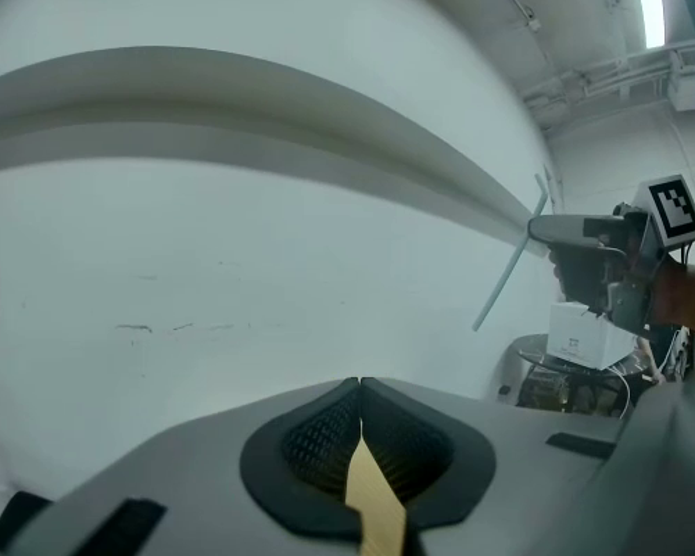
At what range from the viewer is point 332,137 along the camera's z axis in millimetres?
506

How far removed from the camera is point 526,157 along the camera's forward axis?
101.3 cm

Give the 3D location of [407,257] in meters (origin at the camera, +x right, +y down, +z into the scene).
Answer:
(0.185, -0.065, 0.632)

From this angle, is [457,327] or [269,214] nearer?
[269,214]

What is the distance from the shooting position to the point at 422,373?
0.673m

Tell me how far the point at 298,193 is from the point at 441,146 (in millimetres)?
434

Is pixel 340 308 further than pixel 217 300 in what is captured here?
Yes

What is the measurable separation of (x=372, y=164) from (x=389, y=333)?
504mm

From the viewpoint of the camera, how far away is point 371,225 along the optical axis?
22.35 inches

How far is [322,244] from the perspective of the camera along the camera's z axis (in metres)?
0.499

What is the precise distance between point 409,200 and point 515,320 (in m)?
1.138

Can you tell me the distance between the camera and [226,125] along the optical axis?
0.379m

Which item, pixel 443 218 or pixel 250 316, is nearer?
pixel 250 316

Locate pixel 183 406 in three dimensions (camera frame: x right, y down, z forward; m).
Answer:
(-0.353, 0.275, 0.341)

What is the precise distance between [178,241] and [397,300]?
57.0 centimetres

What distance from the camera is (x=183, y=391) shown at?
34.5 centimetres

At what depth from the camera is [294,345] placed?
467 millimetres

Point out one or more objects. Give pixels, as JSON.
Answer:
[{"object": "white box", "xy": [584, 339]}]
